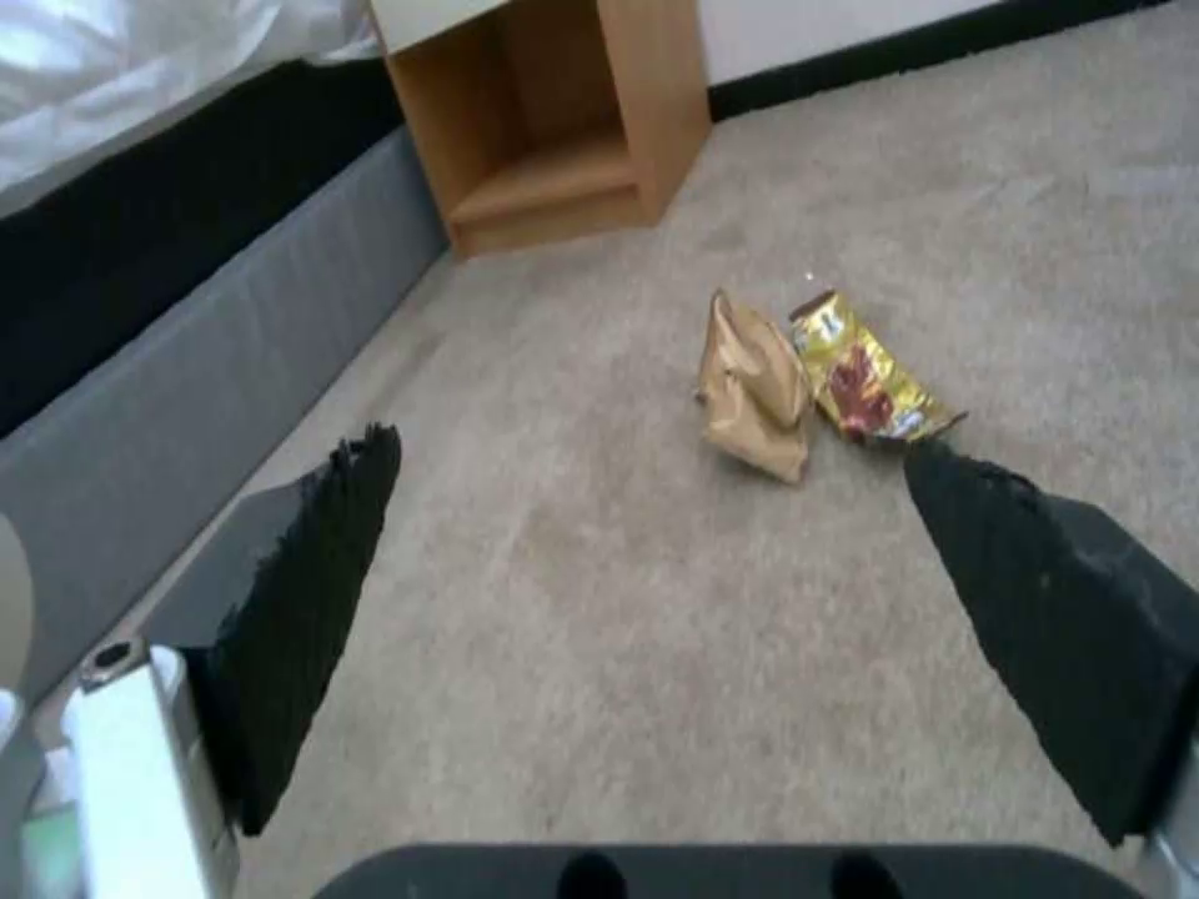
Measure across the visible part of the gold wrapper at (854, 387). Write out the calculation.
True size ≈ 7.4 cm
Edges: (828, 415), (889, 353)
Size in the image = √((889 − 828)² + (415 − 353)²) = 87 px
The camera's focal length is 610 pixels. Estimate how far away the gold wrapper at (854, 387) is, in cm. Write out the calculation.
Distance from the camera = focal length × true size / size in the image = 610 × 7.4 / 87 = 51.9 cm
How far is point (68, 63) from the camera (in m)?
0.643
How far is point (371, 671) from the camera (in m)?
0.522
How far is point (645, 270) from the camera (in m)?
0.838
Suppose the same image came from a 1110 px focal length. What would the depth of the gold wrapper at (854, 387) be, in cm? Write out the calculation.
Distance from the camera = focal length × true size / size in the image = 1110 × 7.4 / 87 = 94.4 cm
